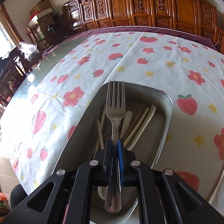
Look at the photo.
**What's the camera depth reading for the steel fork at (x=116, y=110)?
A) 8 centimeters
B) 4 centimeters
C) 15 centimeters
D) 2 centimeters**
C) 15 centimeters

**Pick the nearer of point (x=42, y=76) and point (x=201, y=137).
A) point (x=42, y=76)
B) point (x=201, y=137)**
B) point (x=201, y=137)

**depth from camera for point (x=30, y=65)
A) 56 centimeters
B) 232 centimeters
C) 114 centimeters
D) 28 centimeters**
C) 114 centimeters

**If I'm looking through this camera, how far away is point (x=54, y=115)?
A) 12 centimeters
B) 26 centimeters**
B) 26 centimeters

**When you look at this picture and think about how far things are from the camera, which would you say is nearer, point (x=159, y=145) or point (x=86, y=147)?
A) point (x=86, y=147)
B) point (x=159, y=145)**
B) point (x=159, y=145)

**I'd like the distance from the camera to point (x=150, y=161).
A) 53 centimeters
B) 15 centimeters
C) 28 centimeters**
B) 15 centimeters

